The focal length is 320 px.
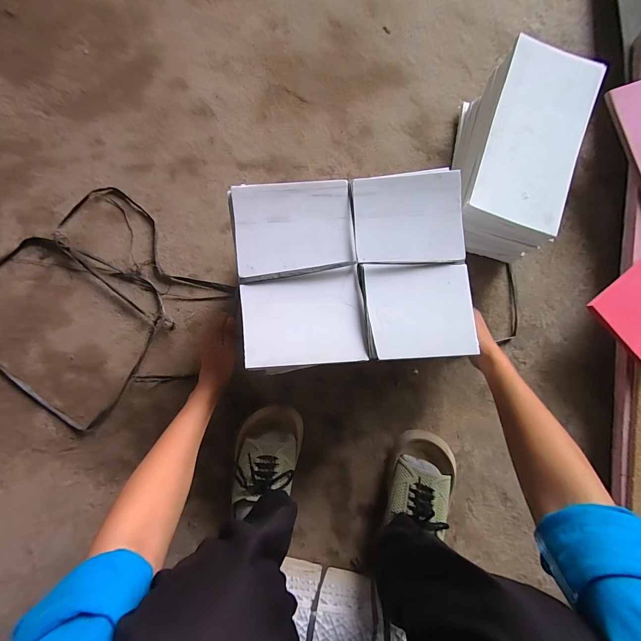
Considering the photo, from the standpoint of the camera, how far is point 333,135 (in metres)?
0.603

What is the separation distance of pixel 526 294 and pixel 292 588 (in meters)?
0.629

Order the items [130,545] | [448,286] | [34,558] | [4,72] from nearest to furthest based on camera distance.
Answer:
[130,545] → [448,286] → [34,558] → [4,72]

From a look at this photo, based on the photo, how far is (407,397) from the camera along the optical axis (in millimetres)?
573

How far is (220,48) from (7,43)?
398 mm

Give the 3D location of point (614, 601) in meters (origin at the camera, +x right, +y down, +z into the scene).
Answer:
(0.184, 0.176, 0.199)

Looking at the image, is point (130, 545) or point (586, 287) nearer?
point (130, 545)

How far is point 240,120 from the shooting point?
605 millimetres

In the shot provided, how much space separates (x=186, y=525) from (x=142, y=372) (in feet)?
0.878

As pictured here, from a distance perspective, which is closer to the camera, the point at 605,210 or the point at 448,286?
the point at 448,286

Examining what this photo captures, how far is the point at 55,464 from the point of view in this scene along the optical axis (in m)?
0.547

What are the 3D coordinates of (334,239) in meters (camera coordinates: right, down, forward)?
(0.017, -0.098, 0.383)

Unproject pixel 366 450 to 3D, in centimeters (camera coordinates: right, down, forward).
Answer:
(8.1, 22.9, 56.0)

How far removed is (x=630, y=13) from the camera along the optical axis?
0.589 meters

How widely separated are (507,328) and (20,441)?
34.31 inches

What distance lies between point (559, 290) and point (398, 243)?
0.411 m

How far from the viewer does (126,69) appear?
60.3cm

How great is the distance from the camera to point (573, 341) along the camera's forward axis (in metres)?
0.573

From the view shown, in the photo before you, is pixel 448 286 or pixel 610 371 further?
pixel 610 371

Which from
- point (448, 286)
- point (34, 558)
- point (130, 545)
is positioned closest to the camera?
point (130, 545)

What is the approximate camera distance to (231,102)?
23.88 inches

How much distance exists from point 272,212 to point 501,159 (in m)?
0.335

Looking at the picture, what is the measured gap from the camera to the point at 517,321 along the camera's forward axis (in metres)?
0.584
